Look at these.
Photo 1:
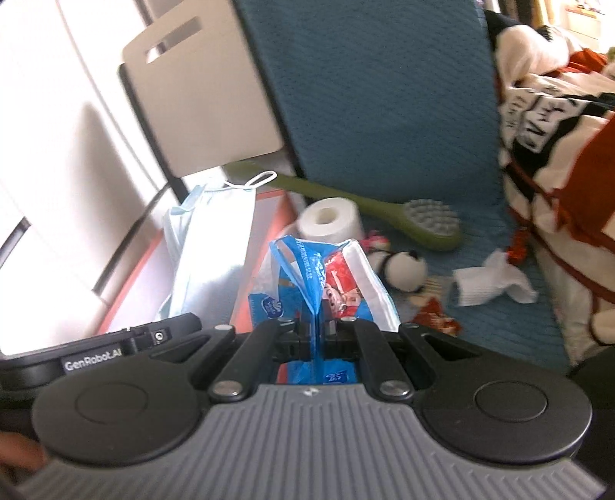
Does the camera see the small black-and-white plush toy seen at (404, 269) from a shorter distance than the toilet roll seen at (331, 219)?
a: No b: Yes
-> b
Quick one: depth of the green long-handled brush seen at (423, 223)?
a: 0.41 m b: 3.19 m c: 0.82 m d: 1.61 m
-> a
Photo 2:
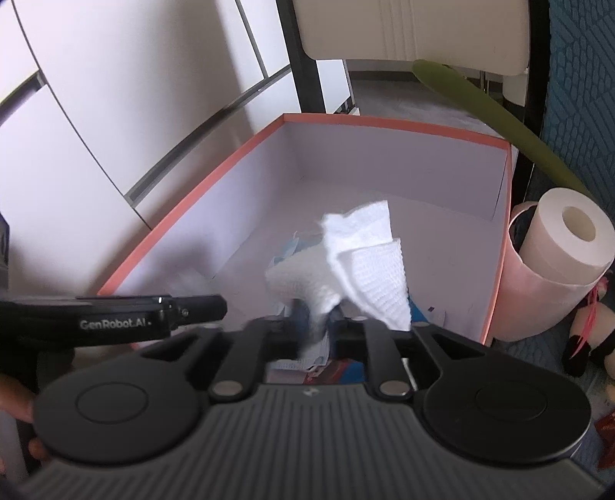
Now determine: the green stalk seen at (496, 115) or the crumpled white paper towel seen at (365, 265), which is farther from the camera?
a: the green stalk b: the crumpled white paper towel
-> a
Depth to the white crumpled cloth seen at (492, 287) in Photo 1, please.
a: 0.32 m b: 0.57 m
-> a
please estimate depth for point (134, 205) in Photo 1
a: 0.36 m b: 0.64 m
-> b
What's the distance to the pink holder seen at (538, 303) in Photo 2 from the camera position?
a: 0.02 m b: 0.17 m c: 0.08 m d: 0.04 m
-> b
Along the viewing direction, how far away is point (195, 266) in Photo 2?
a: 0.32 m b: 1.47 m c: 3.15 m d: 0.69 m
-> a
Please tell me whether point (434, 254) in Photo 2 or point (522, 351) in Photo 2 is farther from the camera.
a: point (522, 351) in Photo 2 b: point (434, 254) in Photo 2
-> b
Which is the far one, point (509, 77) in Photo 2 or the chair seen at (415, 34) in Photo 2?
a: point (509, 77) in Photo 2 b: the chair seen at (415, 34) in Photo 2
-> b
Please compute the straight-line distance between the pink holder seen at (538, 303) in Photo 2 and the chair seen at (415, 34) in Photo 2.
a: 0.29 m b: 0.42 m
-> a
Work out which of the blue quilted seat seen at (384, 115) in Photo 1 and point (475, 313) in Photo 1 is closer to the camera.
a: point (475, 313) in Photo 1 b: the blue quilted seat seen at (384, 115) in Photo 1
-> a
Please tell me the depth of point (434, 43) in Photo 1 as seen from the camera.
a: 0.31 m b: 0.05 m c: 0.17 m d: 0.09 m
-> a
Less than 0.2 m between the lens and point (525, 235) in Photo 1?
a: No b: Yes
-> a
